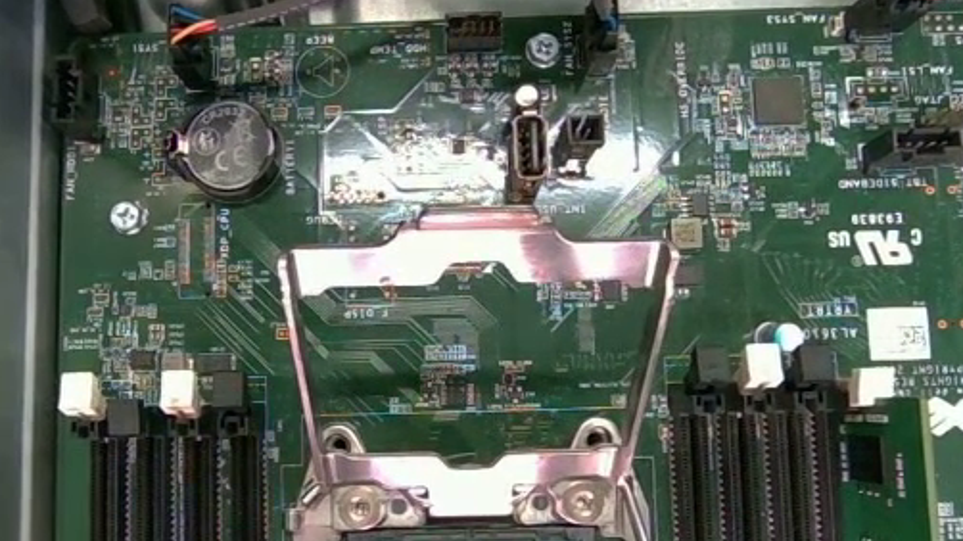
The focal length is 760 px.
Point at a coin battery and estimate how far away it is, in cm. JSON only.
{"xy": [231, 152], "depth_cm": 16.7}
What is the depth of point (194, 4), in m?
0.191
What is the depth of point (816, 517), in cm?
15.5
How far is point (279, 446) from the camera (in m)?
0.165
